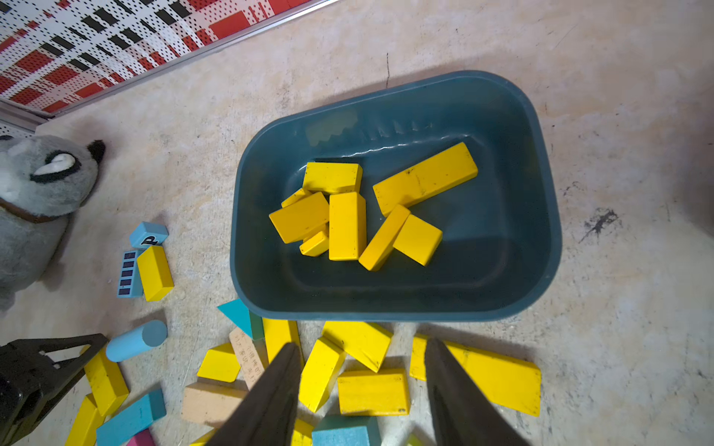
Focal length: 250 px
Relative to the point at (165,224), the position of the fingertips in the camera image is lower.
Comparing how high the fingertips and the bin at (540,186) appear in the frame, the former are lower.
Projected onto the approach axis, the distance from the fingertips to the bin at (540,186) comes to 9.0 centimetres.
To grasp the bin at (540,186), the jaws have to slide right.
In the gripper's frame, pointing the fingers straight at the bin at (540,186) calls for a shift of 11.4 centimetres right and 3.5 centimetres up.
